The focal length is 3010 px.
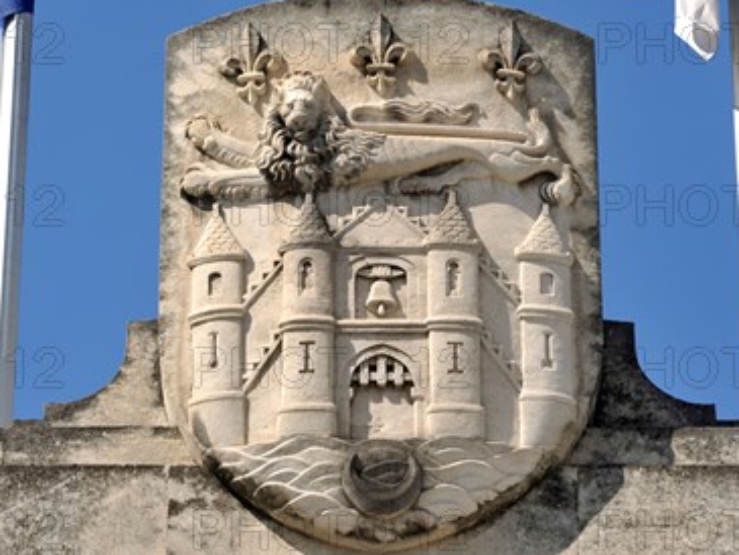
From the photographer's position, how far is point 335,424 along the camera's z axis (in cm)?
1951

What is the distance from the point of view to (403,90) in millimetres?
20539

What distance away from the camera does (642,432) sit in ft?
65.8

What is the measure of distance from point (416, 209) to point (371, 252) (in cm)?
45

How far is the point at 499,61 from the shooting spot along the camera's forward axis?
67.4 ft

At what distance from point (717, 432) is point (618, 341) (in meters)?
0.96

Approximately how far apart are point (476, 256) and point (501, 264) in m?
0.21

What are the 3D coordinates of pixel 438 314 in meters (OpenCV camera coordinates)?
(0.45, 0.25, 19.73)

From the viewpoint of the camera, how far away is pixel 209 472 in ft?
64.5

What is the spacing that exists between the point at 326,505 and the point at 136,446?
1460mm

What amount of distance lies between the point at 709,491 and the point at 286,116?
3.75 meters

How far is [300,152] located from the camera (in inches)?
790

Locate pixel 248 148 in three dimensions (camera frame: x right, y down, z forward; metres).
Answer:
(-0.82, -0.87, 20.33)

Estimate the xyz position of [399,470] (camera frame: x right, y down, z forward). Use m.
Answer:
(0.20, 1.25, 19.40)

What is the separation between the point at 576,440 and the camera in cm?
1990

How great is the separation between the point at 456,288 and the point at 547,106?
163 cm

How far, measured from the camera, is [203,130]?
20441 mm

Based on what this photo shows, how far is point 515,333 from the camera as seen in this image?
19.9 m
